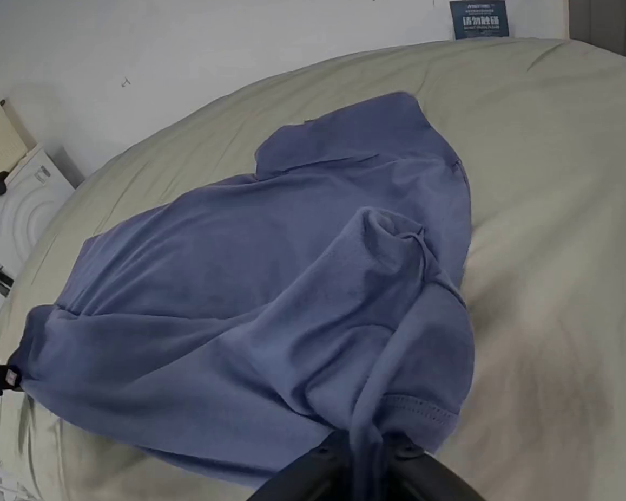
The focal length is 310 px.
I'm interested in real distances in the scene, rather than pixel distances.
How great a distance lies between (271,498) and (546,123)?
0.40 metres

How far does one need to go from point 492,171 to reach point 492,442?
0.23 meters

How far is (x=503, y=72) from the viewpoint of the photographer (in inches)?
15.57

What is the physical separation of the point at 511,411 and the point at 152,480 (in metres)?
0.27

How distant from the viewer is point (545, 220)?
0.630ft

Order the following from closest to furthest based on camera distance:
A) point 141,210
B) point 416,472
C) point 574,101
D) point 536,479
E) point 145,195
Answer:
1. point 416,472
2. point 536,479
3. point 574,101
4. point 141,210
5. point 145,195

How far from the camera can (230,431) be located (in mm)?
166

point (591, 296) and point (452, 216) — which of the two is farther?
point (452, 216)

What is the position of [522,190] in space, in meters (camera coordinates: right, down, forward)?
(0.174, -0.059, 0.219)

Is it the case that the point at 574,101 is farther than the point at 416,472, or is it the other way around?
the point at 574,101

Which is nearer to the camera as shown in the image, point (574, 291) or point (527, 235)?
point (574, 291)

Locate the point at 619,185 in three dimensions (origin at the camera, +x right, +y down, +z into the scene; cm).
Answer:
(26.7, -7.6, 17.9)

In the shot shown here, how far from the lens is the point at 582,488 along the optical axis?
79 millimetres

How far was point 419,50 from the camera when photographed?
0.64m

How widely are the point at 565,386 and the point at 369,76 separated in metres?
0.61

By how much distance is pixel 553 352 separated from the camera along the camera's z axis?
13.5 cm

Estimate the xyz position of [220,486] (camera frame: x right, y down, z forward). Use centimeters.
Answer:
(-7.0, 15.1, 15.9)

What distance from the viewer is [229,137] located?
1.869ft

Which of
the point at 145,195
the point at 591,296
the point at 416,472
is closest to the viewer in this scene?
the point at 416,472

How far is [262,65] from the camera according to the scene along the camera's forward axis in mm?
973

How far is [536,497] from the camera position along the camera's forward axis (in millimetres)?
89

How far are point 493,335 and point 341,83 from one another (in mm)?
576

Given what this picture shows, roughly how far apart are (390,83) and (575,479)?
0.57 meters
